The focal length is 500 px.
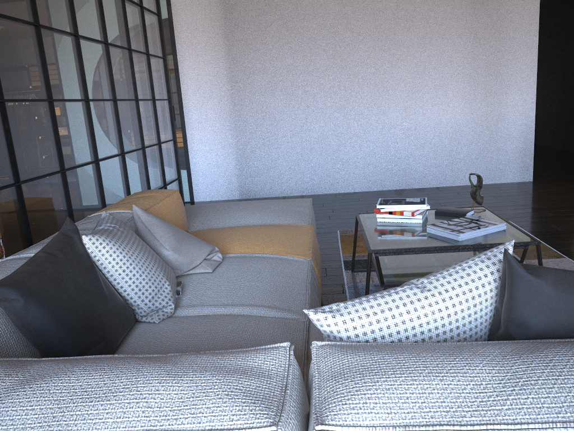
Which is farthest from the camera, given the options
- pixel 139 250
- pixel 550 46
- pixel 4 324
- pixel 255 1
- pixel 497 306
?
pixel 550 46

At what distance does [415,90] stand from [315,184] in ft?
5.05

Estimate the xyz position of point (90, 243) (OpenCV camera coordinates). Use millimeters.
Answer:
(-623, 78, 1577)

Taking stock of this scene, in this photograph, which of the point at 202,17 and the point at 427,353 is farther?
the point at 202,17

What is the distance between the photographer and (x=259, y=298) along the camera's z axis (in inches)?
71.6

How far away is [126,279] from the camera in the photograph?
1647mm

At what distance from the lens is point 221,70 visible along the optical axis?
562 cm

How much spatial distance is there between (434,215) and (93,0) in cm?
254

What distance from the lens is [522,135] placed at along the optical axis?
558 centimetres

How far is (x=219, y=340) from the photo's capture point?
4.89 ft

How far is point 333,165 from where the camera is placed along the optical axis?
19.0 feet

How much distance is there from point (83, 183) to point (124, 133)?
30.1 inches

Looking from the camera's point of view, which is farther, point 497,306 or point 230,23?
point 230,23

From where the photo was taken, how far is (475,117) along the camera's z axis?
5568 millimetres

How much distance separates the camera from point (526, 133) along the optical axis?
5.58 m

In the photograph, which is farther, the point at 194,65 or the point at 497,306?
the point at 194,65

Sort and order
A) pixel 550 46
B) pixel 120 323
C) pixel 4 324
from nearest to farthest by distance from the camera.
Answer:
pixel 4 324 < pixel 120 323 < pixel 550 46

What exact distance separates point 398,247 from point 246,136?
380cm

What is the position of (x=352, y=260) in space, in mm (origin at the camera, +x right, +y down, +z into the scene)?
(409, 260, 3085)

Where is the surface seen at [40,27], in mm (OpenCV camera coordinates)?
(-1265, -979, 2552)

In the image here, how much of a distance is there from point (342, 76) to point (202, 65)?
158cm

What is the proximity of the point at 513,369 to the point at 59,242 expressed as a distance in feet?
4.33

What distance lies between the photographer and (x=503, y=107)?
552cm
